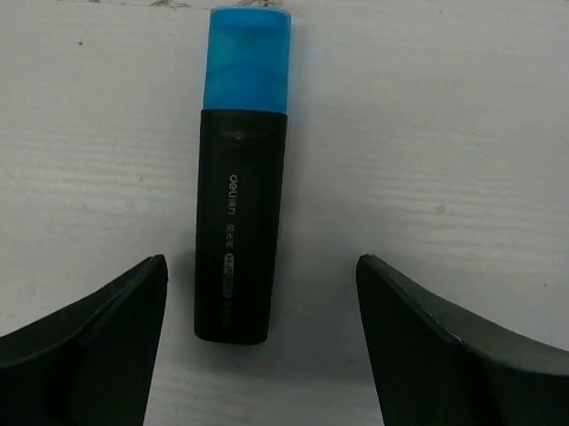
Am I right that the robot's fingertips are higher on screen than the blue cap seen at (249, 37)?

No.

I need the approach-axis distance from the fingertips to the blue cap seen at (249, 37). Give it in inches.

~1.7 in.

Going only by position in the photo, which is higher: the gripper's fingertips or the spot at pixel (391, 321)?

The gripper's fingertips.

